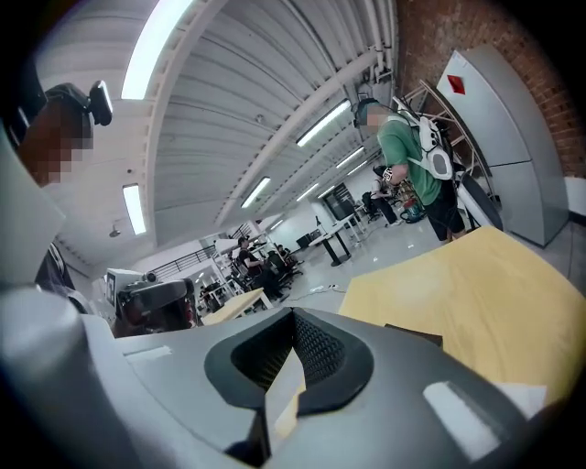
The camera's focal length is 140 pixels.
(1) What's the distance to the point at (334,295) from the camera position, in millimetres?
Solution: The point at (334,295) appears at a camera distance of 2006 millimetres.
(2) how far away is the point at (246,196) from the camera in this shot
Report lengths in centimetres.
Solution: The distance from the camera to the point at (246,196) is 349.9 centimetres.
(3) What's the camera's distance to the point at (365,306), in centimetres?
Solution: From the viewpoint of this photo, the point at (365,306) is 39.3 centimetres away.
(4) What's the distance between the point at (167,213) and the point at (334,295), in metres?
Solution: In the real scene, the point at (167,213) and the point at (334,295) are separated by 3.484 metres, point to point.
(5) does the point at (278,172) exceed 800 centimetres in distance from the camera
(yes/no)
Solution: No
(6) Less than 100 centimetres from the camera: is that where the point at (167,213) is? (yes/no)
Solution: No
